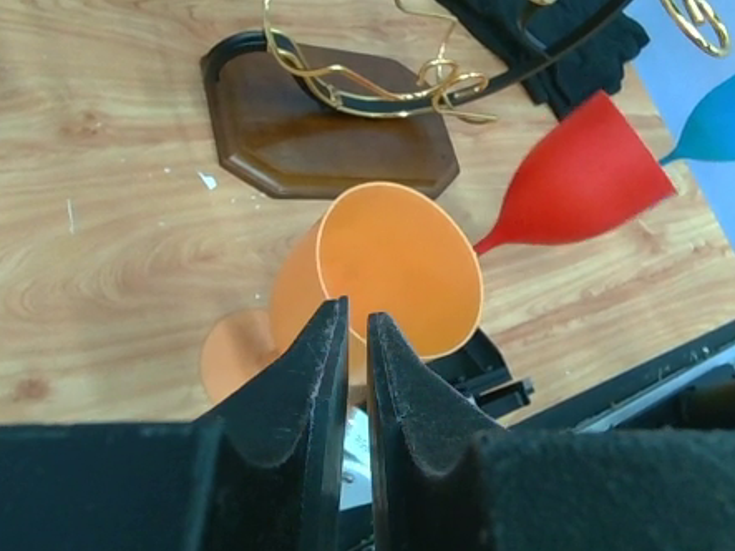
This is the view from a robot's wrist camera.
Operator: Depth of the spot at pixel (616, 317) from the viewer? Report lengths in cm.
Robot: 60.7 centimetres
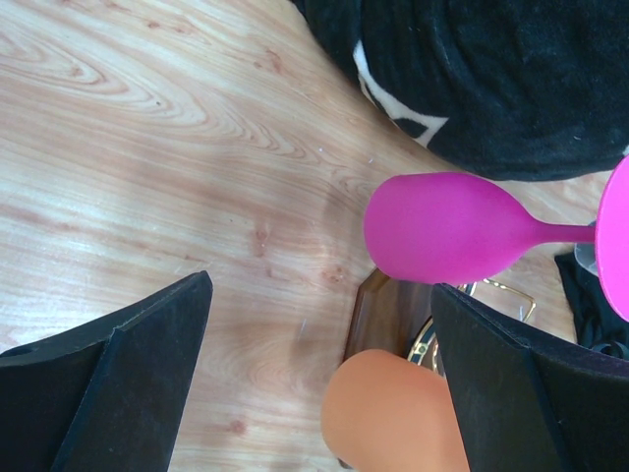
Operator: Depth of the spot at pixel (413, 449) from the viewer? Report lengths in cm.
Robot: 20.9 centimetres
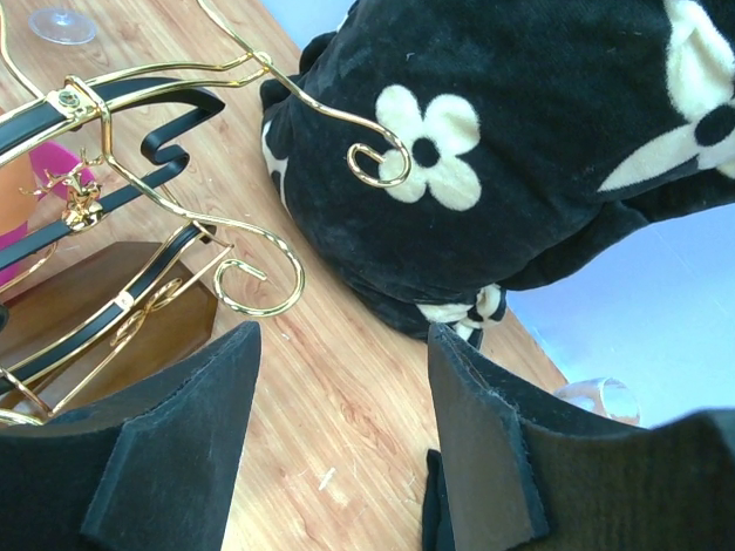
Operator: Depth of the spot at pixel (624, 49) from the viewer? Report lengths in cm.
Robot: 28.1 centimetres
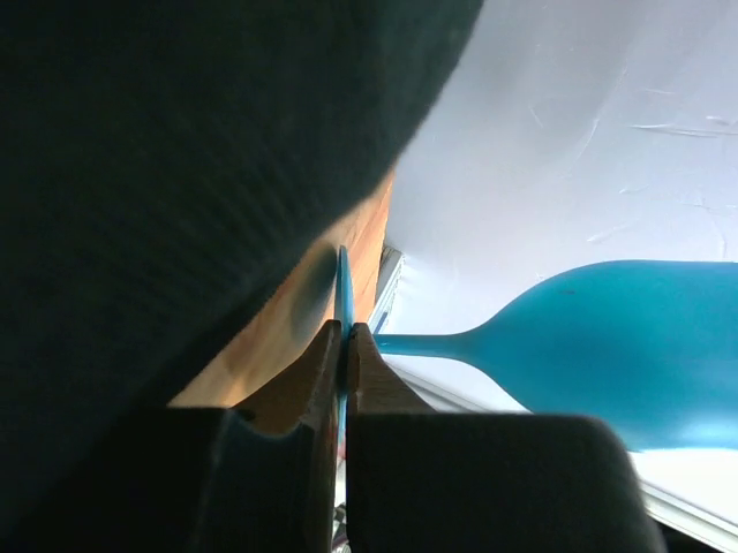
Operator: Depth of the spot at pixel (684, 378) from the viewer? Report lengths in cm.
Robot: 13.8 centimetres
